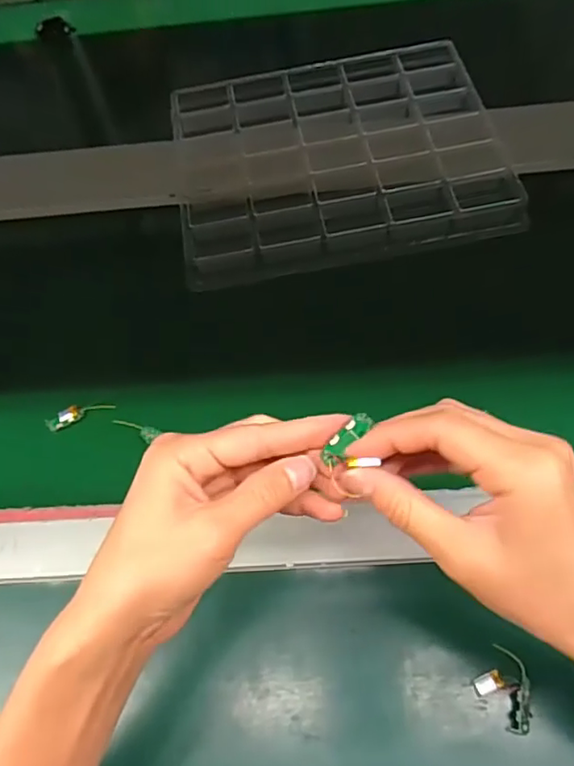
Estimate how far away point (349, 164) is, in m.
0.534
